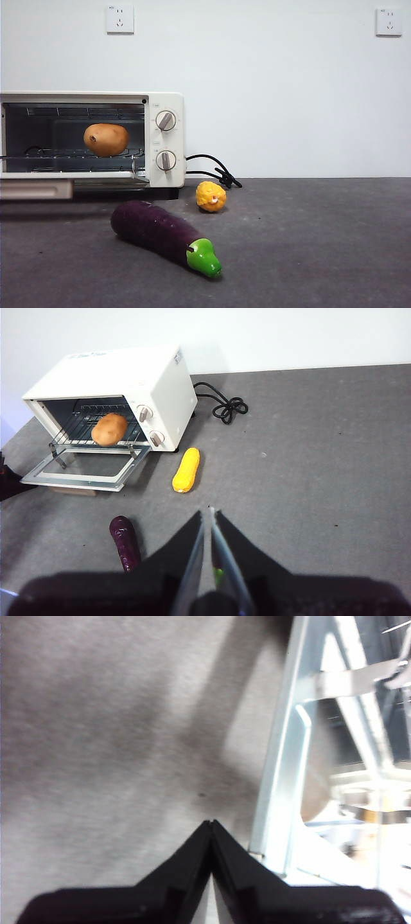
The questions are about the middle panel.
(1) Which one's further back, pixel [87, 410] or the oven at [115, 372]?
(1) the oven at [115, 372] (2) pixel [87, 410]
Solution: 2
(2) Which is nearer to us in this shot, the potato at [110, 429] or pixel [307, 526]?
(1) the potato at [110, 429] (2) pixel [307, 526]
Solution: 2
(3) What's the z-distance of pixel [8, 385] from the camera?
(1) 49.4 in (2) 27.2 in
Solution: 1
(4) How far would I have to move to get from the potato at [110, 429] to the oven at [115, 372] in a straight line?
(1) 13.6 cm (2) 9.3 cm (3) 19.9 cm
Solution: 1
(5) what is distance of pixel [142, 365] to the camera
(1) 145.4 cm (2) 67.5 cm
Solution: 2
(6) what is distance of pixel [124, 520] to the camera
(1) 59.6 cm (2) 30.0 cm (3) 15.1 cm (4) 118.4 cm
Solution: 1
